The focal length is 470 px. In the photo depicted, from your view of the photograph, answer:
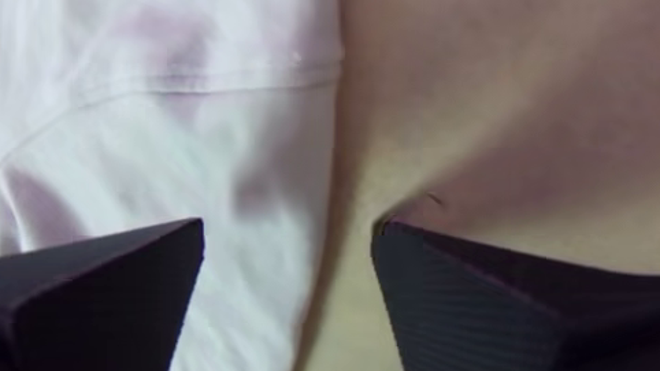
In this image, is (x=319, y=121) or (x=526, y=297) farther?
(x=319, y=121)

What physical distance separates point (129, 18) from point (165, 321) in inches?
3.32

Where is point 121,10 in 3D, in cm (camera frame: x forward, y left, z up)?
(11.8, 6.0, 4.9)

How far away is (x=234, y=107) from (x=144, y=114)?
0.031 m

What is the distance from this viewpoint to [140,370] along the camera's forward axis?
0.248ft

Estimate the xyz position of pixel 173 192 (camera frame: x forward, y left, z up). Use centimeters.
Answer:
(13.5, 4.6, -0.3)

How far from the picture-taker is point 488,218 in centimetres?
10.8

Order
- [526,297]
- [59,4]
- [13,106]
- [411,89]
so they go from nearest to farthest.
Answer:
[526,297], [411,89], [59,4], [13,106]

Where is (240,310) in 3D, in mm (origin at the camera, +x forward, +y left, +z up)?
(142, 27, -40)

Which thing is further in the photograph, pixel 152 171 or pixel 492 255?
pixel 152 171

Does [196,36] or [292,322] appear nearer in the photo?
[196,36]

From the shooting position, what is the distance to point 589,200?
9.9 centimetres

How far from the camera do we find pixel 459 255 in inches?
2.83

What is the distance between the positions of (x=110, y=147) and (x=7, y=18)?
6.7 centimetres

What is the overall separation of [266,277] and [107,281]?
74 mm

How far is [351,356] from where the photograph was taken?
5.39 inches

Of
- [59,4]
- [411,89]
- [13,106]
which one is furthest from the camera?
[13,106]

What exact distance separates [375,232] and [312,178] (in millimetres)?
21

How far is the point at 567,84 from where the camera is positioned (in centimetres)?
9.1

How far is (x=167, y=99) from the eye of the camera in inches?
4.86

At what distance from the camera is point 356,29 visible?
10.1 centimetres

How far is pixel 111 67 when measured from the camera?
0.126m

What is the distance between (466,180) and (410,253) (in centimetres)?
2.8
